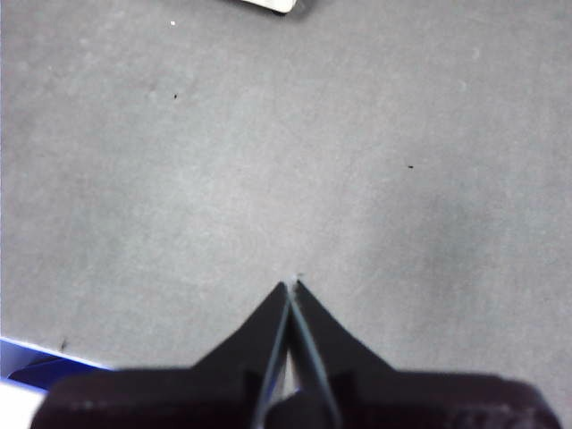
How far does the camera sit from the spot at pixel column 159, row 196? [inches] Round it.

15

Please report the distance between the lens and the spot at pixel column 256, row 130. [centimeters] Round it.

41

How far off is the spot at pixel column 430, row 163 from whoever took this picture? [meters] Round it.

0.41

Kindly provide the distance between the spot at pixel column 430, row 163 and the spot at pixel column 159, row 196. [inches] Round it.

11

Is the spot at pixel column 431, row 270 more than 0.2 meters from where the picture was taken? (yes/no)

Yes

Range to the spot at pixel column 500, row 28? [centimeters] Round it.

49

